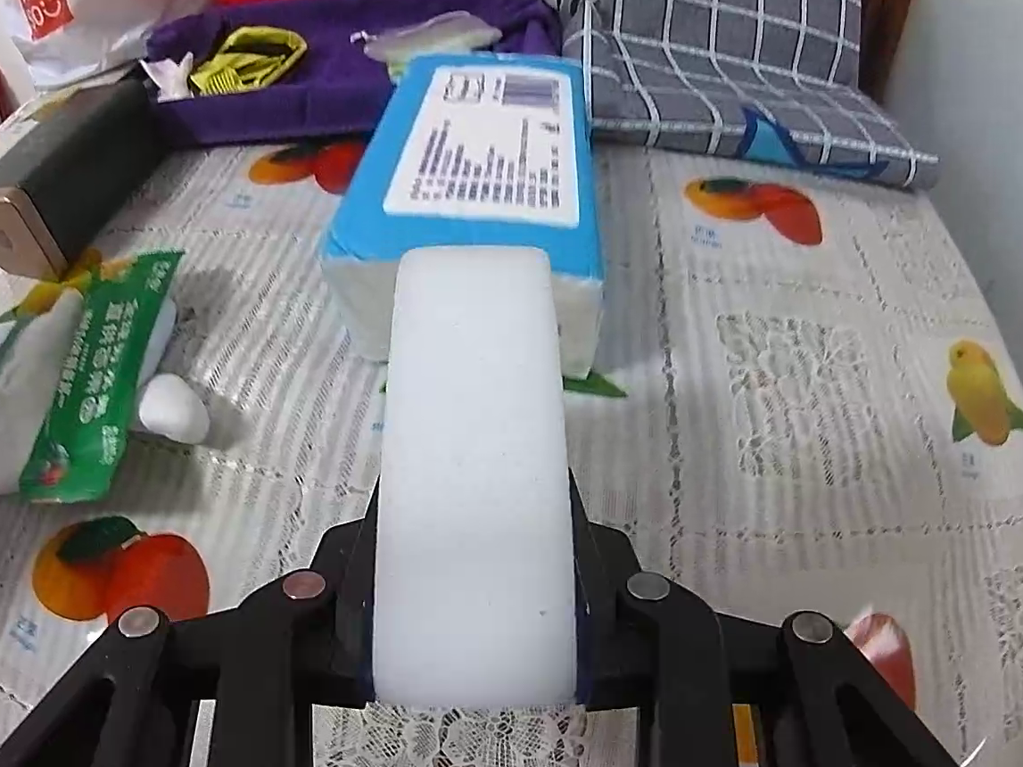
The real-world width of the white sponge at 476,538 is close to 3 centimetres.
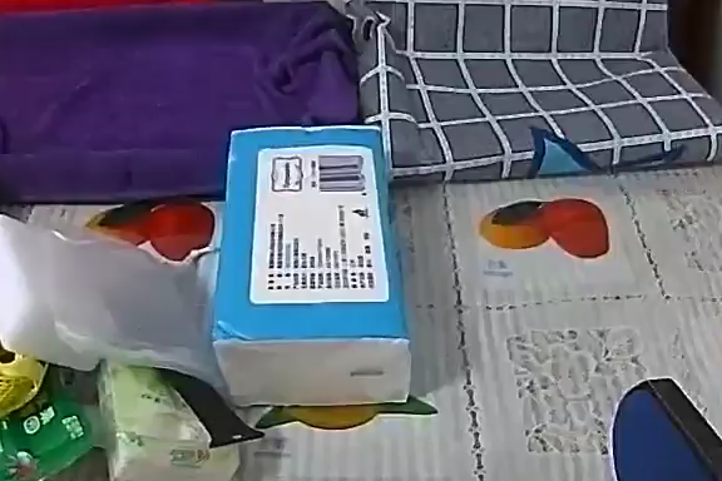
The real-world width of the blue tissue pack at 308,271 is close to 9 centimetres.
